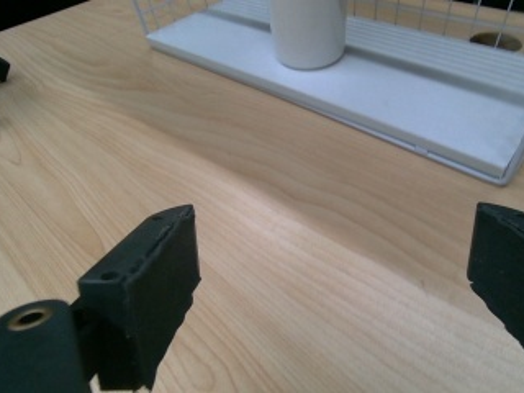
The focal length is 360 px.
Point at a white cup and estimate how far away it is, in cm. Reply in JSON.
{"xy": [308, 20], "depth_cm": 28.1}
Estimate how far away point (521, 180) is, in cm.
23.9
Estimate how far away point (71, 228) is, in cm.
23.3
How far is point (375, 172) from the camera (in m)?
0.251
